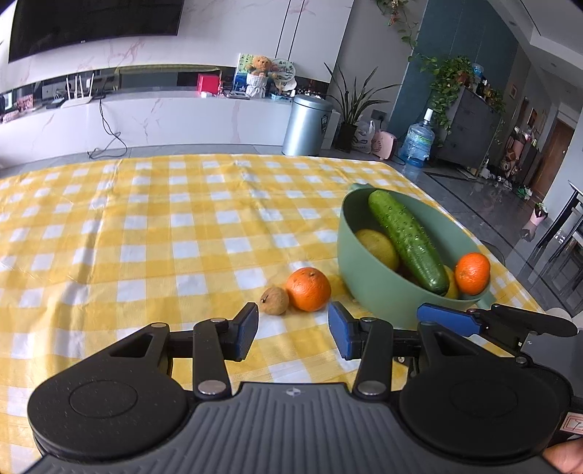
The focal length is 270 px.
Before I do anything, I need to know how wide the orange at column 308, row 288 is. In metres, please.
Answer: about 0.040 m
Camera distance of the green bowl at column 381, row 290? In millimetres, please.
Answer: about 232 mm
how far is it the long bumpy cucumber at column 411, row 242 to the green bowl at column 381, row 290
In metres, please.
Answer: about 0.067 m
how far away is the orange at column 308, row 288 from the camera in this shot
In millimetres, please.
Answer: about 250 mm
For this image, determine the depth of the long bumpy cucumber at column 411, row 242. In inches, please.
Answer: about 10.3 in
